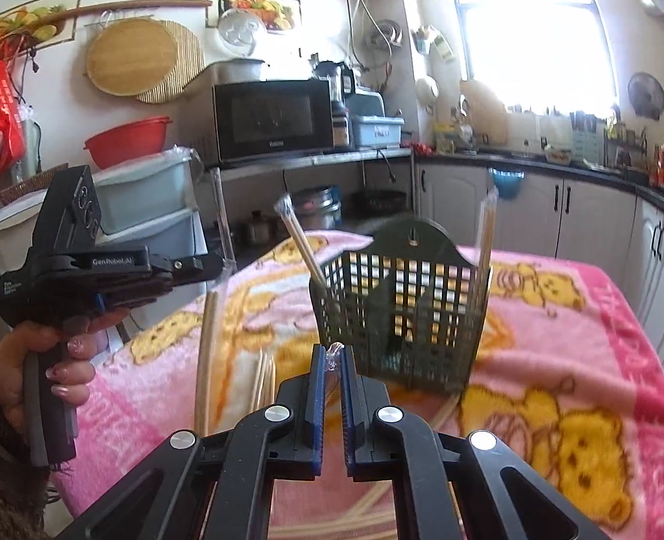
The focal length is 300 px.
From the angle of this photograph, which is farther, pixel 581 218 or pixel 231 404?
pixel 581 218

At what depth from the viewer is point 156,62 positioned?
2.643 ft

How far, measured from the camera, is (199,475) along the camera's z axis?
0.187 ft

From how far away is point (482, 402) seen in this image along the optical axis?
0.260m

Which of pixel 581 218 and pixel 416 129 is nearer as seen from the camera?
pixel 581 218

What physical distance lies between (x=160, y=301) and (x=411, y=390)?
0.799 m

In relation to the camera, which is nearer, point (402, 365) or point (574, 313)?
point (402, 365)

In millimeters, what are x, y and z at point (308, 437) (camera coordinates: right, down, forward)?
(-6, 45, 73)

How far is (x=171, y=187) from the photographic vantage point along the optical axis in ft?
2.462

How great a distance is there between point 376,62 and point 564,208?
144.0 centimetres

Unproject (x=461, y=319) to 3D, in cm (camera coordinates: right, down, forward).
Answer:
(11.0, 4.1, 23.7)

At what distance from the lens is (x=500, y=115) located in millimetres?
1583

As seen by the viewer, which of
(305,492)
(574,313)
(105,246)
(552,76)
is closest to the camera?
(105,246)

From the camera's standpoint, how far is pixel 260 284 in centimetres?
57.9

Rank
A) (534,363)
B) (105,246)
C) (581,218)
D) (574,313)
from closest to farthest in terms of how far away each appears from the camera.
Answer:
(105,246) < (534,363) < (574,313) < (581,218)

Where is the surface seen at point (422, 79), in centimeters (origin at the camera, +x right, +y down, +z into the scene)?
(59.0, -125.5, 163.9)

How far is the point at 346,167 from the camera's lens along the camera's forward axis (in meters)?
1.760

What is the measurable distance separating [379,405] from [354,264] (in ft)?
0.923

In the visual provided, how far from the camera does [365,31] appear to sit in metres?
1.525

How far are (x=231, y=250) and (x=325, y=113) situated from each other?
549 millimetres

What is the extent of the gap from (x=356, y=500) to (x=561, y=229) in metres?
1.513

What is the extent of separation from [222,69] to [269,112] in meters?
0.222

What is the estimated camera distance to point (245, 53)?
3.479ft
